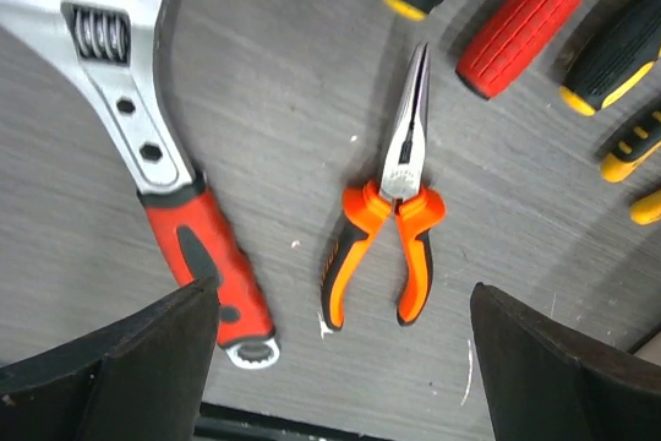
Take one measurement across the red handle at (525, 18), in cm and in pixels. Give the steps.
True size ≈ 2.2 cm
Opposite edges: (505, 1), (549, 40)
Size in pixels = √((549 - 505)² + (40 - 1)²) = 59 px
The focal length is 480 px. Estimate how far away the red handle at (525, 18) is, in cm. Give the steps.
Distance = focal length · true size / size in pixels = 480 · 2.2 / 59 = 17.9 cm
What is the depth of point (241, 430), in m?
0.35
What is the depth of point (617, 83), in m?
0.18
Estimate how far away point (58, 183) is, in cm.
21.0
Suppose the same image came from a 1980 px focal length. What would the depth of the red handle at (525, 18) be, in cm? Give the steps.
Distance = focal length · true size / size in pixels = 1980 · 2.2 / 59 = 73.8 cm
